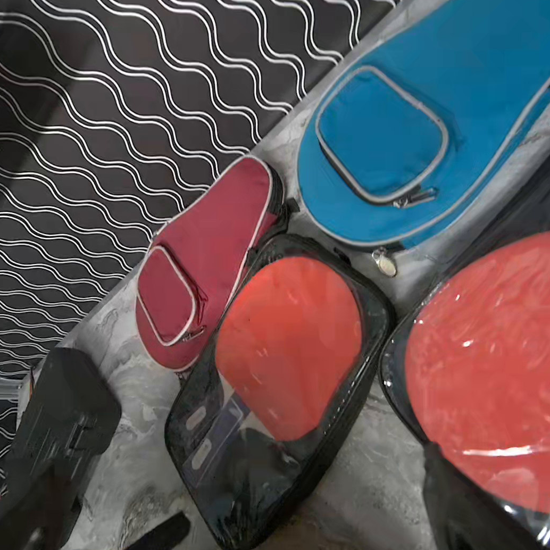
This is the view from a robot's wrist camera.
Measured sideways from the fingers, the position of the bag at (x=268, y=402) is 12 mm to the right.
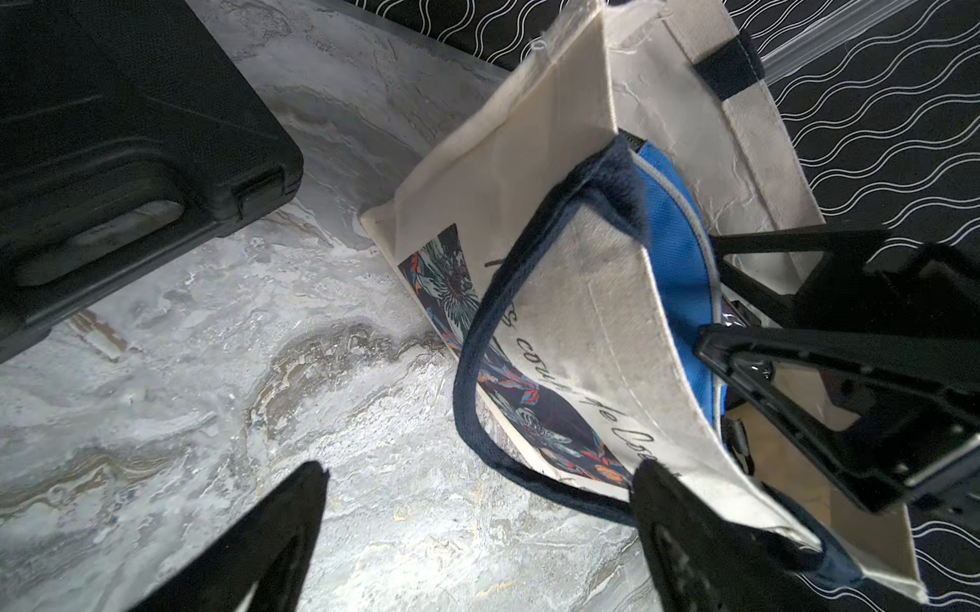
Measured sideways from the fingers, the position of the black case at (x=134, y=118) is 191 mm to the left.
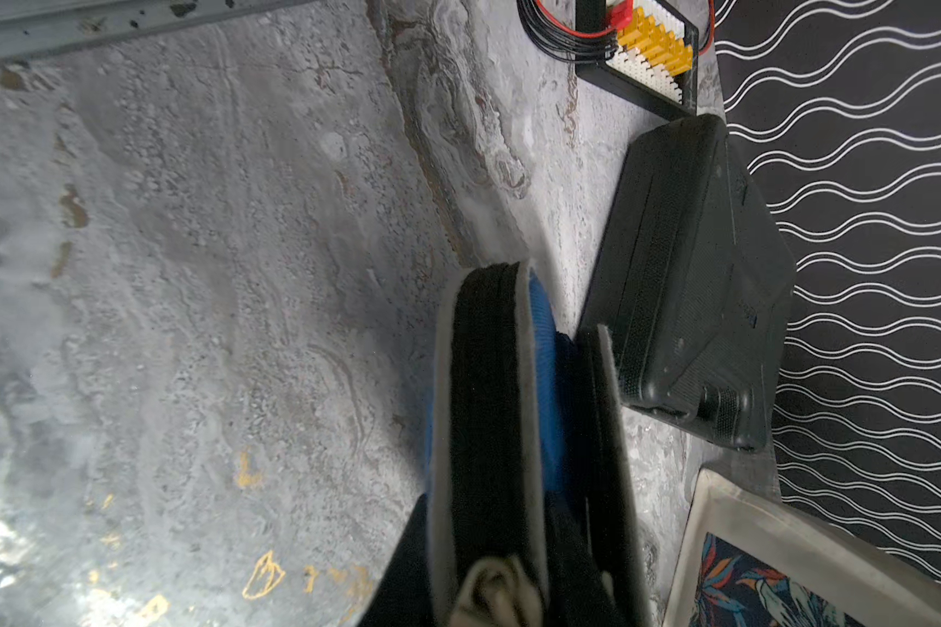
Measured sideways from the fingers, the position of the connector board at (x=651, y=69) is 119 mm to the right.
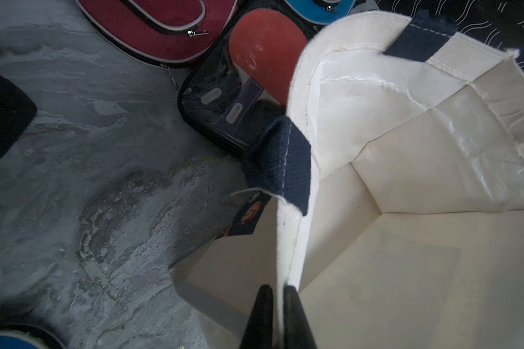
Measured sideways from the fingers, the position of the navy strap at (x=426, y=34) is 96 mm to the right.
